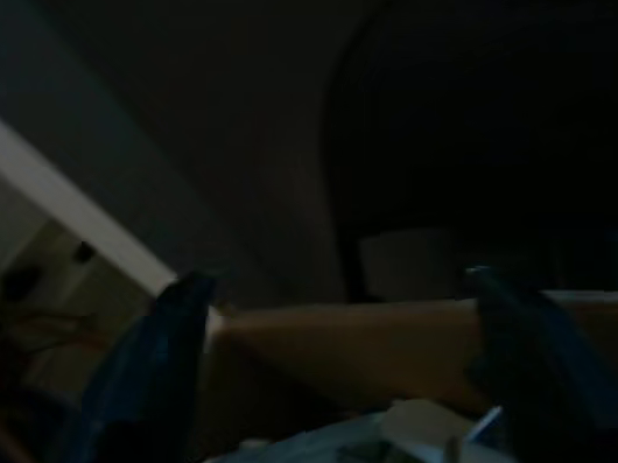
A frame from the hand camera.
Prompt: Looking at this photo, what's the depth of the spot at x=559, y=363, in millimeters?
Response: 73 millimeters

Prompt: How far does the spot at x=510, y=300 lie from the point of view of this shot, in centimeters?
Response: 8.9 centimeters

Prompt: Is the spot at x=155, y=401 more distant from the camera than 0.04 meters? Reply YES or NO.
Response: YES

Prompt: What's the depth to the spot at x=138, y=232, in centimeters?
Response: 67.4 centimeters

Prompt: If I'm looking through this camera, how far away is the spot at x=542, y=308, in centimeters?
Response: 8.4 centimeters

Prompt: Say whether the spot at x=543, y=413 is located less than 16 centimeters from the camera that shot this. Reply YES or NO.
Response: YES

